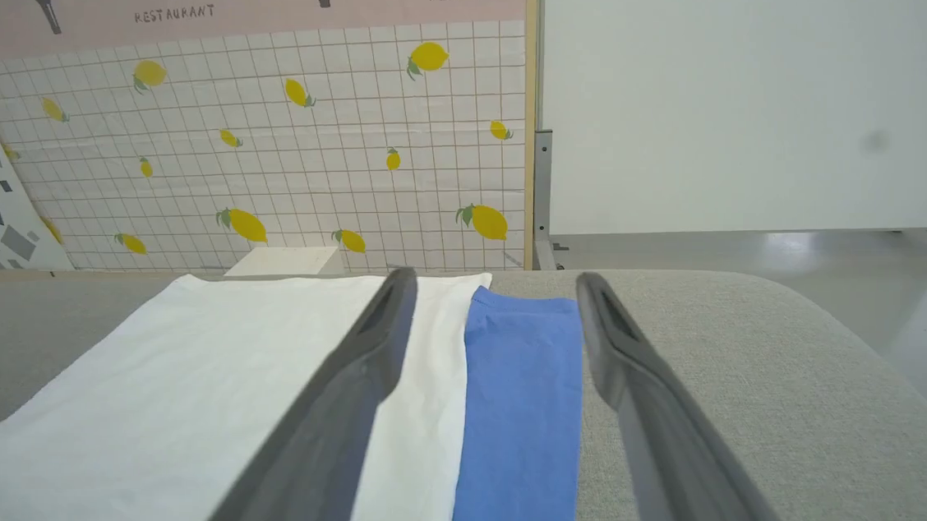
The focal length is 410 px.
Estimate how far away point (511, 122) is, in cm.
83.2
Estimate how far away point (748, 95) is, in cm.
93.1
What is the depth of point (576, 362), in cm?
31.3
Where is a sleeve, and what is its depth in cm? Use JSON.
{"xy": [522, 394], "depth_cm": 28.6}
